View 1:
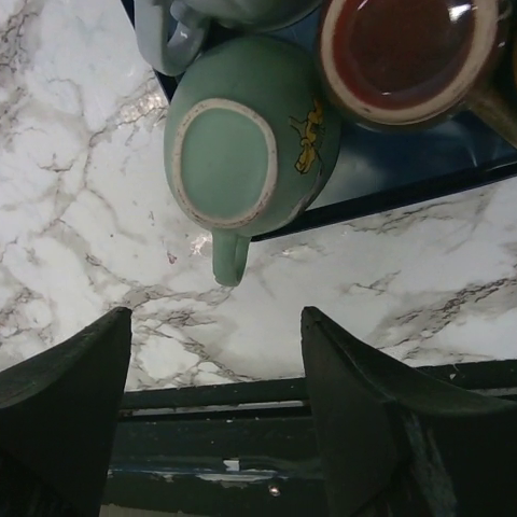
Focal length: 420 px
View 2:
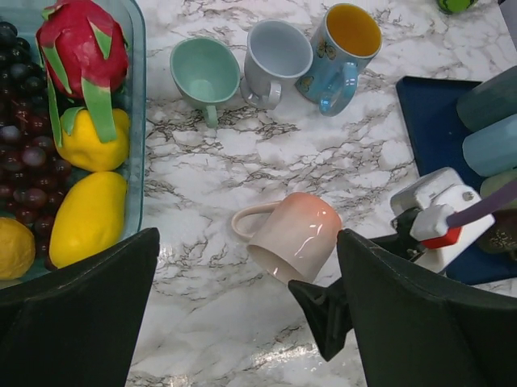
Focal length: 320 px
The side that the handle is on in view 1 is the left.
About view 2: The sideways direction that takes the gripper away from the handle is left.
